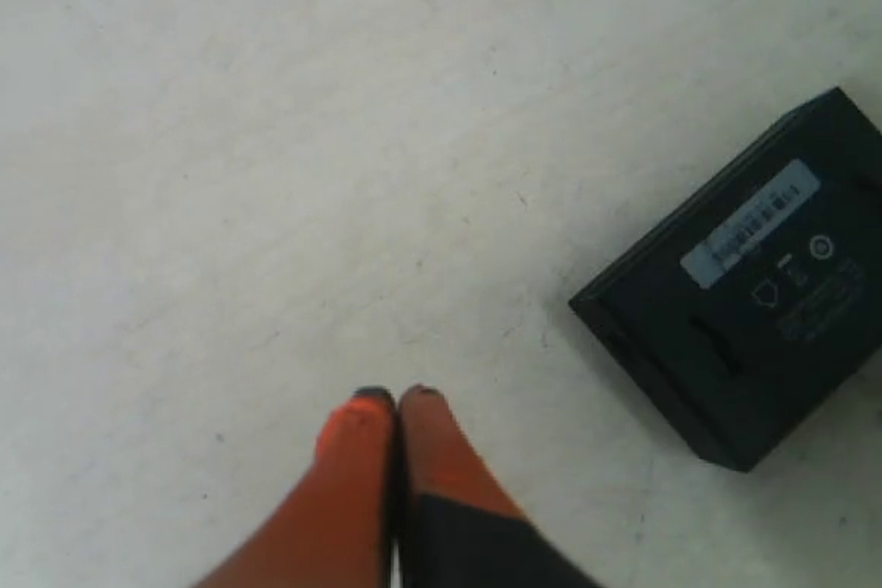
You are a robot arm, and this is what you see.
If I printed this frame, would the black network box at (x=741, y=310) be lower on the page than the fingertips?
No
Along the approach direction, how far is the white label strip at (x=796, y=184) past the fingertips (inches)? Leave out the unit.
2.6
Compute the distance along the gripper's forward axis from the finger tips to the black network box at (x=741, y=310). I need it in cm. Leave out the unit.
5.3
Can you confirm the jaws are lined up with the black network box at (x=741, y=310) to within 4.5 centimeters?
No
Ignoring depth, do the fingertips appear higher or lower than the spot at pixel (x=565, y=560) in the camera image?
Higher
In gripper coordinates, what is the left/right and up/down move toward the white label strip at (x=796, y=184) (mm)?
right: 91; up: 23
